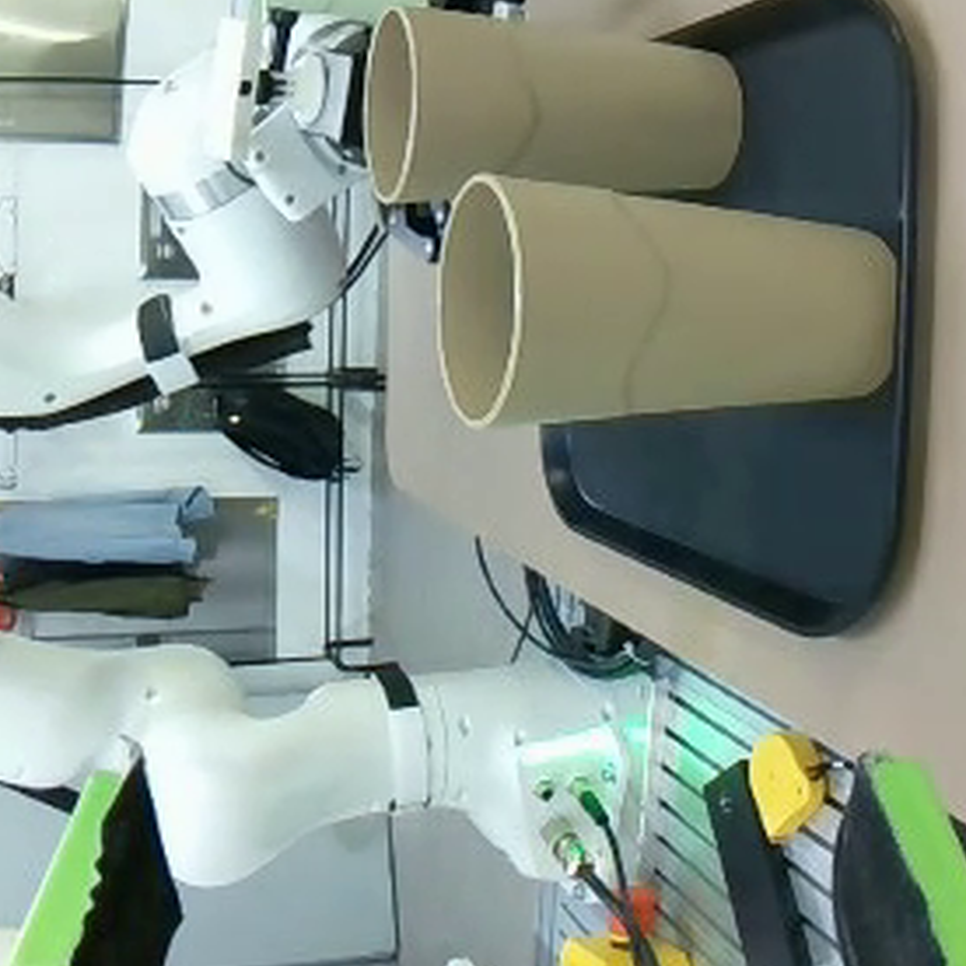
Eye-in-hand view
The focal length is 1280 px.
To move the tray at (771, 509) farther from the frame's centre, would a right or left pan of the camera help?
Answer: left
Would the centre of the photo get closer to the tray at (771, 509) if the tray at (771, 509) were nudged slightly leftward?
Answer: yes
